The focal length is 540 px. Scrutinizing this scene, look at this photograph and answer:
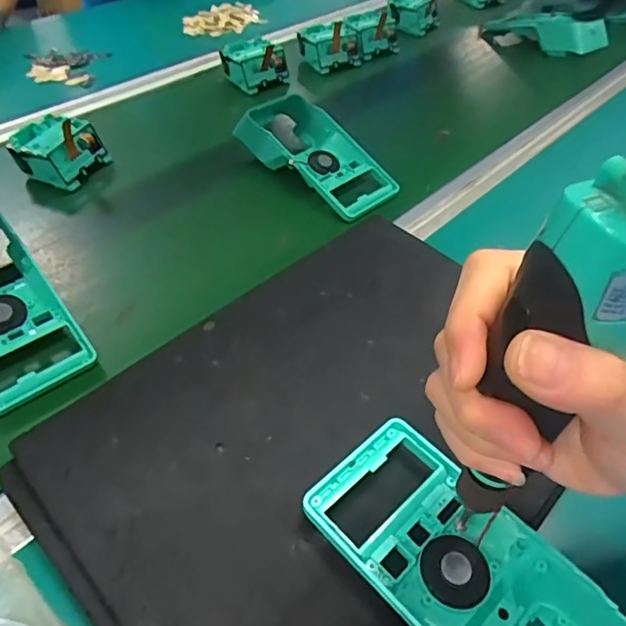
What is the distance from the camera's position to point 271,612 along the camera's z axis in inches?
10.60

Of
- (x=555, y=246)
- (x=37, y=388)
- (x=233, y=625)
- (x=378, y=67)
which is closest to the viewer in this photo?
(x=555, y=246)

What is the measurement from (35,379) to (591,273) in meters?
0.368

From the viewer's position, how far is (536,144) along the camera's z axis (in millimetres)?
661

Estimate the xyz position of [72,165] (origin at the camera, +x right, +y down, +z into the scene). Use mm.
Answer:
(-252, -154, 562)

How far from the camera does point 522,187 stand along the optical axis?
0.616 m

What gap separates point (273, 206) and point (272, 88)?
0.892 ft

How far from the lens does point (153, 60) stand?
109.1 centimetres

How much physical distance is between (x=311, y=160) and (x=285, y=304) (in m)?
0.224

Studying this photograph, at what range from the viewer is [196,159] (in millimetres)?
615

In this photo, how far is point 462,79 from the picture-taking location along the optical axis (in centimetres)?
82.3

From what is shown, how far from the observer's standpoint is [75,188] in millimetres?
561

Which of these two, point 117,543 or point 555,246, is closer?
point 555,246

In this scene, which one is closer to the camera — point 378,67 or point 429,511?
point 429,511

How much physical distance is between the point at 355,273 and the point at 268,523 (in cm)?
20.7

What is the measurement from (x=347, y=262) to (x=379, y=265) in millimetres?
27

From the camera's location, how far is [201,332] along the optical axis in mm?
389

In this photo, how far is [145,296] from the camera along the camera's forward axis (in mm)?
475

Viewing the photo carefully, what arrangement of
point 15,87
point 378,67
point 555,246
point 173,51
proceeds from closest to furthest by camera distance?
point 555,246
point 15,87
point 378,67
point 173,51

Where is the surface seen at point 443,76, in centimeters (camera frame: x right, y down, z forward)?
(19.9, -36.1, 82.1)

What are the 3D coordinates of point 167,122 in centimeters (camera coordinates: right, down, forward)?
(-18.0, -23.5, 66.4)

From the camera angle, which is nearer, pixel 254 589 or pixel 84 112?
pixel 254 589

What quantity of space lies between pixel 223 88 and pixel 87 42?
1.439ft
